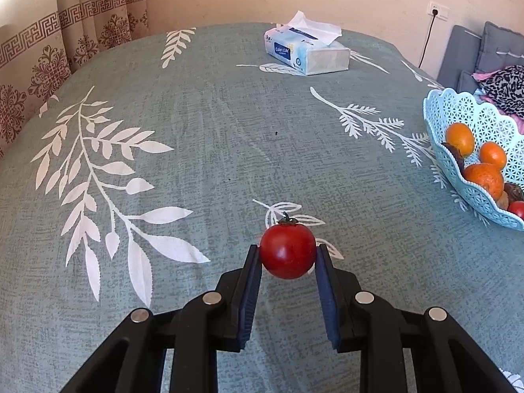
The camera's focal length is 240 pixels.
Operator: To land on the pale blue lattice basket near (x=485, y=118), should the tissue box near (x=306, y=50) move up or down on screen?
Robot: Down.
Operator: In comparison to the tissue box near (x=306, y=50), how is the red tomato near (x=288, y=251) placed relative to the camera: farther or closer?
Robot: Closer.
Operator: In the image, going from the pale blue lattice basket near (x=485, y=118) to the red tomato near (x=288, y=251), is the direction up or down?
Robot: Down.
